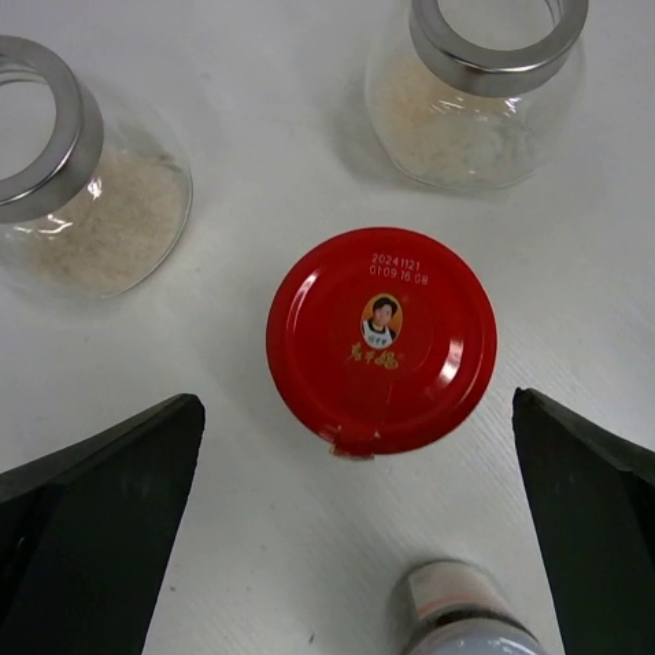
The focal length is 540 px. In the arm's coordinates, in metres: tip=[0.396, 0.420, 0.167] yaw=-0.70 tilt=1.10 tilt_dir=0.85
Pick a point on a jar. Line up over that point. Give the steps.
Jar: pixel (474, 82)
Going straight down, the gripper lands at: (356, 402)
Offset right in the picture ~ 0.046 m
Offset up in the picture ~ 0.127 m
Picture right, in the arm's axes = (cos(yaw), sin(yaw)) = (cos(-0.70), sin(-0.70)) = (0.765, -0.644)
Picture up, in the arm's axes = (-sin(yaw), cos(yaw)) = (0.644, 0.765)
Move = offset right * picture right + offset up * picture up = 0.046 * (0.765, -0.644) + 0.127 * (0.644, 0.765) = (0.117, 0.068) m
New position = tip + move = (0.396, 0.420) + (0.117, 0.068) = (0.513, 0.488) m
Length of the move = sqrt(0.117**2 + 0.068**2) = 0.135 m
Lined up before moving (within 0.02 m)? 0.135 >= 0.02, so no
